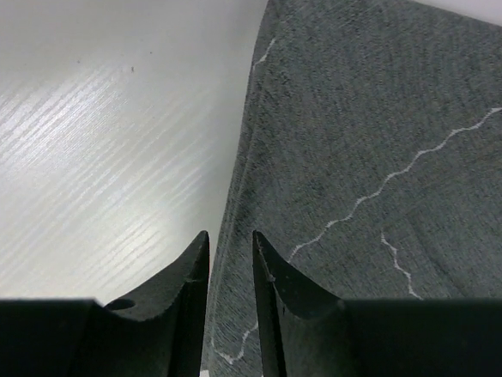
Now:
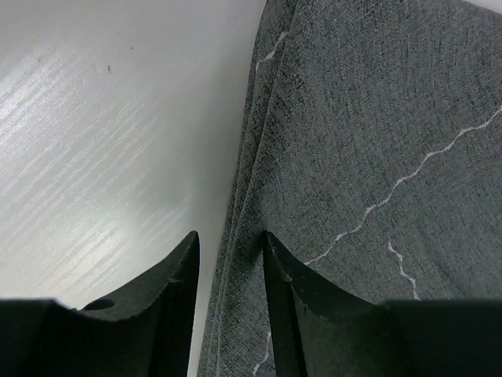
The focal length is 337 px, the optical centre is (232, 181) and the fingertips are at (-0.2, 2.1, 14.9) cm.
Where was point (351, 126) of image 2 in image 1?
[340, 122]
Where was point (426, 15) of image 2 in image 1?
[407, 23]
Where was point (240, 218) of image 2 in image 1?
[237, 197]
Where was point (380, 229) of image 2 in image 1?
[371, 220]
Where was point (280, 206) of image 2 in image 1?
[276, 192]
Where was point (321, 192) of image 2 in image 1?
[313, 181]
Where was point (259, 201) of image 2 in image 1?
[252, 182]
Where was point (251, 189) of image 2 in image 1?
[246, 172]
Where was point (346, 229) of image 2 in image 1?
[336, 217]
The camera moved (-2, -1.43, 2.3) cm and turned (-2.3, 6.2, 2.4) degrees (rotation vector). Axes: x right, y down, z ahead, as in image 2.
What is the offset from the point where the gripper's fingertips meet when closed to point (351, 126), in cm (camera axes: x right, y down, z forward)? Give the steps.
Match in image 1: (340, 122)
Lens distortion: small
With the camera's turn undone = (340, 122) rotated by (2.3, -6.2, -2.4) degrees = (299, 106)
Shift in x = 299 − 351 = -52 px
Pixels from centre = 299 − 232 = 67 px
Depth = (focal length × move right − pixels from centre × move ahead) ÷ shift = (337 × (-2) − 67 × 2.3) ÷ (-52) = (-674 − 154.1) ÷ (-52) = -828.1 ÷ (-52) = 15.9 cm
Right of the camera = (x − centre x) × depth ÷ focal length = (351 − 232) × 15.9 ÷ 337 = 5.6 cm
Down from the camera = (y − centre y) × depth ÷ focal length = (126 − 181) × 15.9 ÷ 337 = -2.6 cm
Offset = (right, down, depth) − fingertips = (5.6, -2.6, 15.9) − (-0.2, 2.1, 14.9) = (5.8, -4.7, 1.0) cm
Between the fingers? no
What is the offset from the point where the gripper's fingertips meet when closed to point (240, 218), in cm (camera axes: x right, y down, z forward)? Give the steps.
Match in image 1: (237, 197)
Lens distortion: small
With the camera's turn undone = (237, 197) rotated by (2.3, -6.2, -2.4) degrees = (201, 184)
Shift in x = 201 − 240 = -39 px
Pixels from centre = 201 − 232 = -31 px
Depth = (focal length × move right − pixels from centre × move ahead) ÷ shift = (337 × (-2) − (-31) × 2.3) ÷ (-39) = (-674 − (-71.3)) ÷ (-39) = -602.7 ÷ (-39) = 15.5 cm
Right of the camera = (x − centre x) × depth ÷ focal length = (240 − 232) × 15.5 ÷ 337 = 0.4 cm
Down from the camera = (y − centre y) × depth ÷ focal length = (218 − 181) × 15.5 ÷ 337 = 1.7 cm
Offset = (right, down, depth) − fingertips = (0.4, 1.7, 15.5) − (-0.2, 2.1, 14.9) = (0.6, -0.4, 0.6) cm
Between the fingers? maybe
